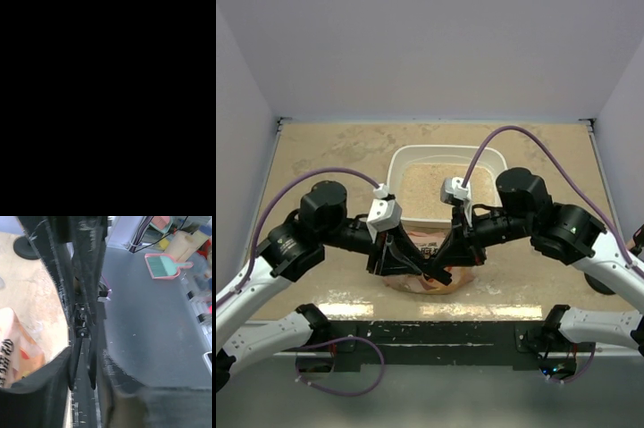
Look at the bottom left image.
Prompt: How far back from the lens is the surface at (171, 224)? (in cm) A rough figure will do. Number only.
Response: 96

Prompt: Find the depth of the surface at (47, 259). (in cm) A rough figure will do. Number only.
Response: 11

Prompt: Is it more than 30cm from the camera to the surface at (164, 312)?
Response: Yes.

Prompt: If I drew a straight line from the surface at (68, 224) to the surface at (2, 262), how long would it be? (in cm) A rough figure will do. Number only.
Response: 56

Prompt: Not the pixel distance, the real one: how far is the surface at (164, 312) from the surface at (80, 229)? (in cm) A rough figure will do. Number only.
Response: 60

